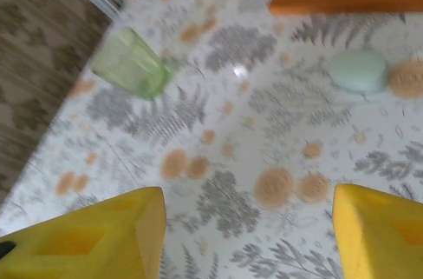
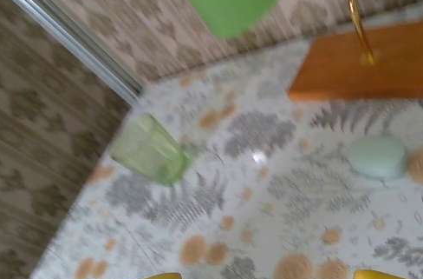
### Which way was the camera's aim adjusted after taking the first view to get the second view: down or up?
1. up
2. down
1.

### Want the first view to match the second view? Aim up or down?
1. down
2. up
2.

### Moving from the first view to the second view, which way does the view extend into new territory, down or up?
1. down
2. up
2.

